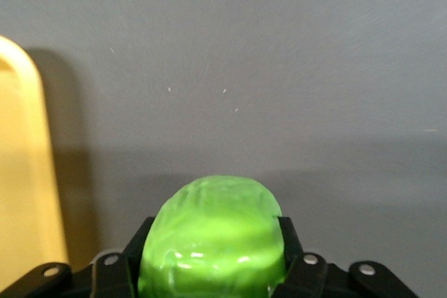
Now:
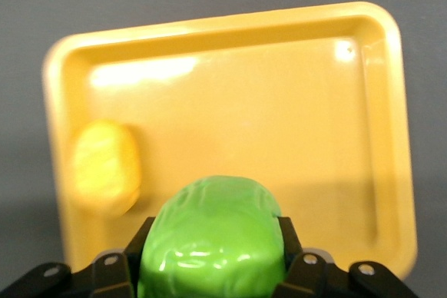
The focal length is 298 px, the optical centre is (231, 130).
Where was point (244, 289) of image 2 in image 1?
moved
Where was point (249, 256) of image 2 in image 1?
moved
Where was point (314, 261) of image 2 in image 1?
on the gripper
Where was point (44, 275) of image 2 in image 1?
on the gripper
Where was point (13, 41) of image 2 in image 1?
out of view
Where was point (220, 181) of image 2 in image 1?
moved
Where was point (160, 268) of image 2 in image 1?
moved
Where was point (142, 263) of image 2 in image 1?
on the gripper
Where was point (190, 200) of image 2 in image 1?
moved
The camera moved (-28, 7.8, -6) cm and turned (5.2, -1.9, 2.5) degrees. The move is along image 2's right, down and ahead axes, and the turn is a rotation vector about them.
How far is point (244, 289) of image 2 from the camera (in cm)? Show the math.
In image 1: it moved, so can't triangulate
Estimated depth ≈ 11.4 cm
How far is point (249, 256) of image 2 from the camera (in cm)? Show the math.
In image 1: it moved, so can't triangulate
Estimated depth ≈ 11.7 cm
